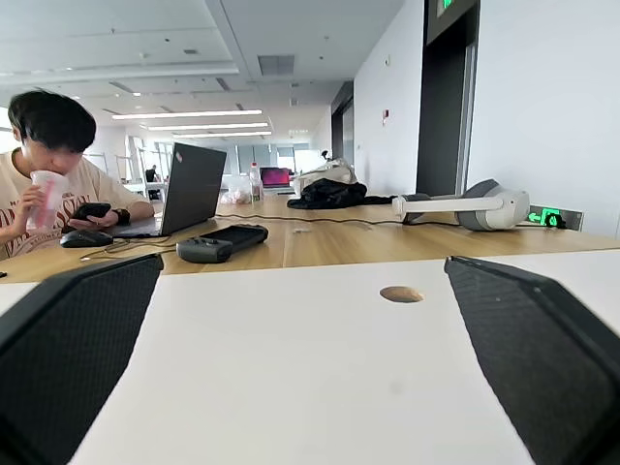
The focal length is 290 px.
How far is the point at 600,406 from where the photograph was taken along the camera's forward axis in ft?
0.14

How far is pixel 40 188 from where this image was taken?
73.9 cm

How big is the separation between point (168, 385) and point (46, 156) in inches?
35.55

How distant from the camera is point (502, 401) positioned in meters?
0.07

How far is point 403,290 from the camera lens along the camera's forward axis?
1.176ft

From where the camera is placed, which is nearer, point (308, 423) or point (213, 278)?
point (308, 423)

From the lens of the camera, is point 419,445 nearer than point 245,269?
Yes

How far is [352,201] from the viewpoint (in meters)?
1.22

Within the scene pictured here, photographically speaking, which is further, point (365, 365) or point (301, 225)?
point (301, 225)

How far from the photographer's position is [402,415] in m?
0.18

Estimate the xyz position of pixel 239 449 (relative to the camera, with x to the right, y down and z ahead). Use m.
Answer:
(-0.040, 0.113, 0.164)

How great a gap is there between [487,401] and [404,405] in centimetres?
5.3

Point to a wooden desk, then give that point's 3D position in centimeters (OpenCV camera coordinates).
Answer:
(320, 242), at (1.9, -1.2, 62.8)

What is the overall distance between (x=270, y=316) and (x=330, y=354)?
0.304 feet

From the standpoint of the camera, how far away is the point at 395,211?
2.464 ft

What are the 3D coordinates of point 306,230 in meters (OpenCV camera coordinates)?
(-0.012, -0.048, 0.765)

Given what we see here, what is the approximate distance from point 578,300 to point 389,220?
31.51 inches

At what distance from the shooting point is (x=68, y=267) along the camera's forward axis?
52.6 cm
